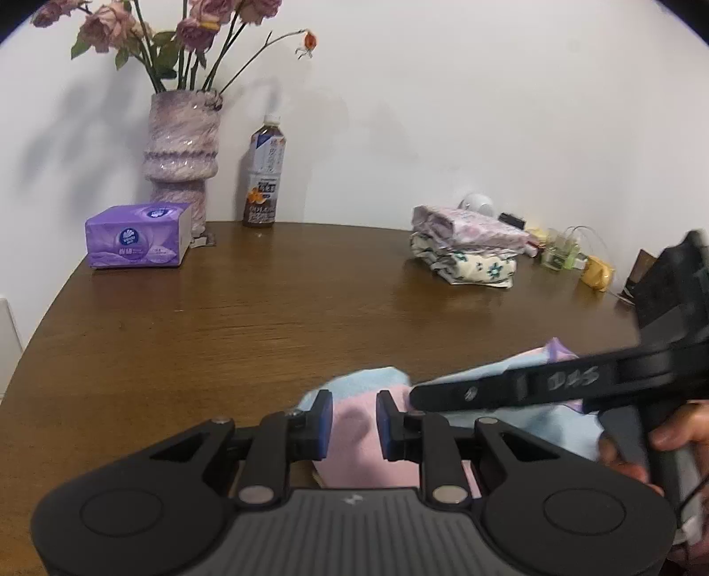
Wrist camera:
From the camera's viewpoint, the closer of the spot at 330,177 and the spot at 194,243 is the spot at 194,243.
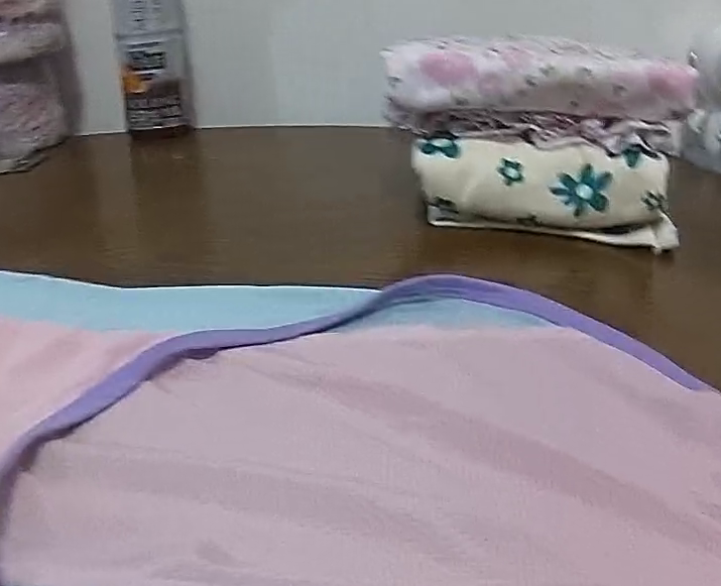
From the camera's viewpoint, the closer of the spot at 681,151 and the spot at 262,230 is the spot at 262,230.
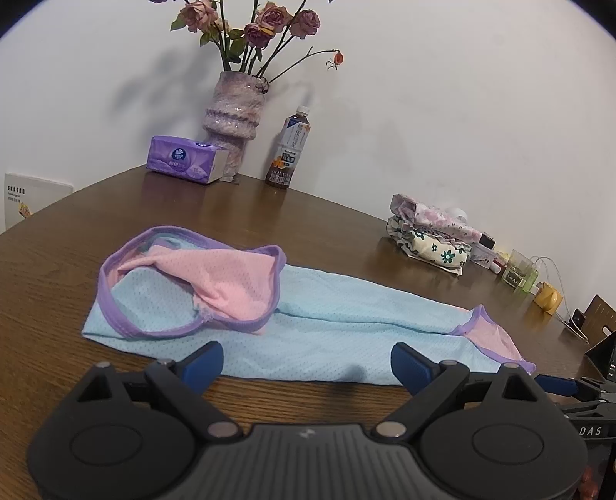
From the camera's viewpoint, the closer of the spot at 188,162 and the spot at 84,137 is the spot at 188,162.
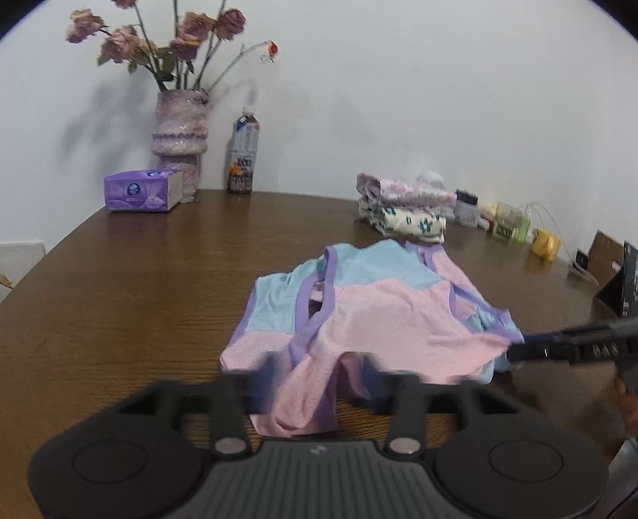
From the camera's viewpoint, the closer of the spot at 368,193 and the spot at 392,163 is the spot at 368,193.
